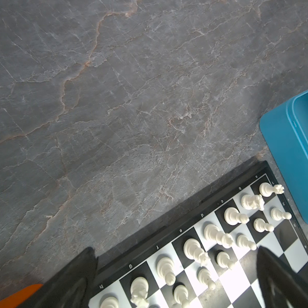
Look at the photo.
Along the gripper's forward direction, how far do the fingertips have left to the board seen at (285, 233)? approximately 10.4 cm
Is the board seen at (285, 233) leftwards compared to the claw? no
